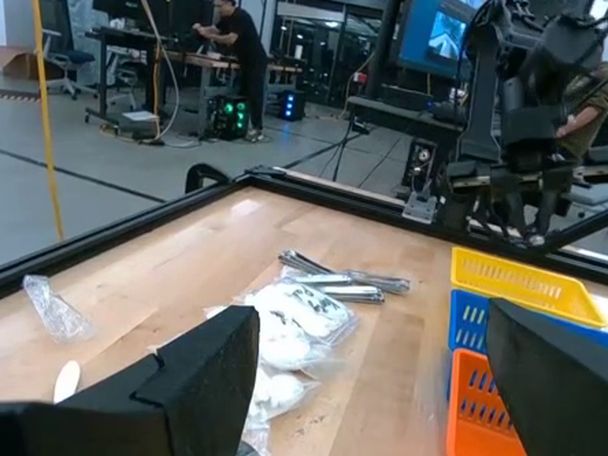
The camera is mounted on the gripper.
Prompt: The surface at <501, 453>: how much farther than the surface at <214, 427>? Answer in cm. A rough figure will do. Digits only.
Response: 24

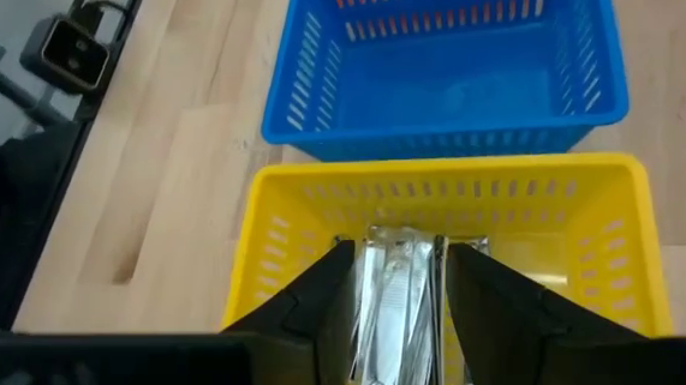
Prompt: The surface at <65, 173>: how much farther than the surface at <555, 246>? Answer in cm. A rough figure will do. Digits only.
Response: 13

